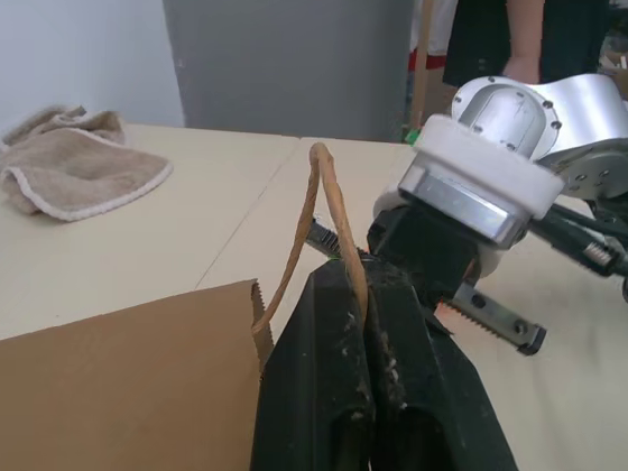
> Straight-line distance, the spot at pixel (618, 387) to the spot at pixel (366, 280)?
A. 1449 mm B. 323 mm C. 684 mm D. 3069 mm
B
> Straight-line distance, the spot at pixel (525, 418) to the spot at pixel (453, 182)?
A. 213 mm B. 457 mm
A
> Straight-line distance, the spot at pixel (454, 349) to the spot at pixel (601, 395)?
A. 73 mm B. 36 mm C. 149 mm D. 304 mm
D
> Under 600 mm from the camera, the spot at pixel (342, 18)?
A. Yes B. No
B
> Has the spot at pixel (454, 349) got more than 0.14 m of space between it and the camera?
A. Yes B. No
B
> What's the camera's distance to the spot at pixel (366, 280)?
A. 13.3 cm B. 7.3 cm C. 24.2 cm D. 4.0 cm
B
